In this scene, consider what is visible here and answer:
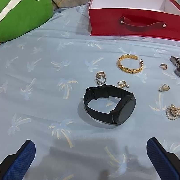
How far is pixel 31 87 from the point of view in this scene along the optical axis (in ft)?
0.915

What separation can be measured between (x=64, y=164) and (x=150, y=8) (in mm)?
666

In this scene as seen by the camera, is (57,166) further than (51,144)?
No

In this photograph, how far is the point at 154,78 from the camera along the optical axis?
0.262m

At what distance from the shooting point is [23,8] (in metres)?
0.457

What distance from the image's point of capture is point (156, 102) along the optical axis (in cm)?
22.2

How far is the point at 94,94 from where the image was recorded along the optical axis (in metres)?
0.232

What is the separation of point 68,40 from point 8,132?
30.9 centimetres

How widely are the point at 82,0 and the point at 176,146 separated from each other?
0.687 metres

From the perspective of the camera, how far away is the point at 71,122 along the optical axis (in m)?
0.215

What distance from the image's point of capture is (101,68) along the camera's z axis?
29.6cm

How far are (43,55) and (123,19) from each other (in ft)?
0.826

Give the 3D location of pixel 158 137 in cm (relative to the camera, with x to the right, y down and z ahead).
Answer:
(10.5, 7.1, 18.1)

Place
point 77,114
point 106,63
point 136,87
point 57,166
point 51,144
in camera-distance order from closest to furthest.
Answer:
point 57,166 < point 51,144 < point 77,114 < point 136,87 < point 106,63

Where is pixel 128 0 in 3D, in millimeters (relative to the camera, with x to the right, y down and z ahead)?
(167, -399, 492)

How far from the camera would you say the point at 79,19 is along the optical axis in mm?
488

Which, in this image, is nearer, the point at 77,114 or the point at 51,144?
the point at 51,144

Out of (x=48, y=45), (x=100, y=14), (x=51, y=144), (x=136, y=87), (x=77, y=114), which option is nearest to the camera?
(x=51, y=144)

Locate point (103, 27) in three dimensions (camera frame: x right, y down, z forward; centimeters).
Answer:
(4.1, -19.2, 38.6)

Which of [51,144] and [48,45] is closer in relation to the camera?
[51,144]

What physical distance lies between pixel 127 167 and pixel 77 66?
9.14 inches

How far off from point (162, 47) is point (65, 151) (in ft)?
1.179

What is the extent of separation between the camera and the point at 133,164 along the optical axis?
6.27 inches
